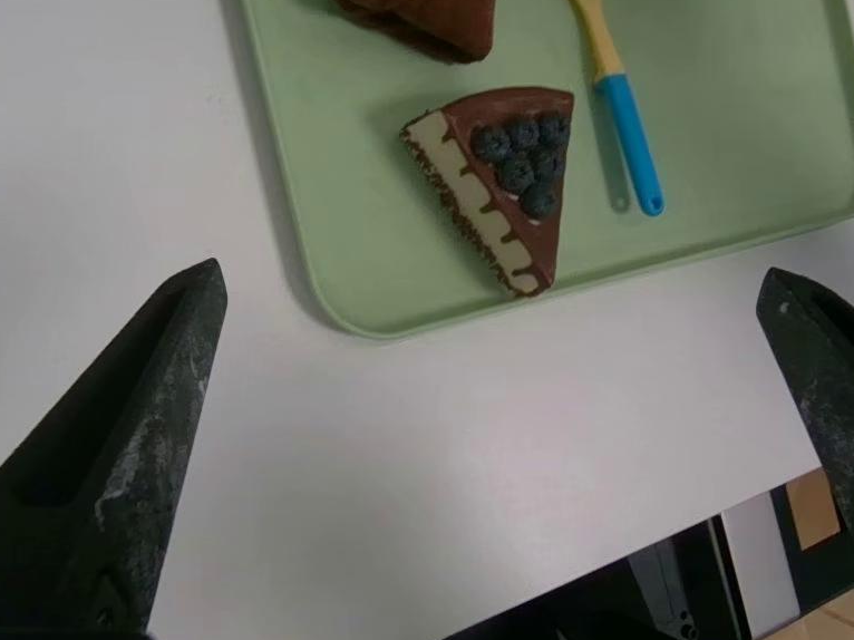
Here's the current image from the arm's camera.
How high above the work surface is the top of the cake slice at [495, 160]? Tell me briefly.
Its top is 2.1 inches up.
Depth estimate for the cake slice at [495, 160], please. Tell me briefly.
Somewhere near 11.9 inches.
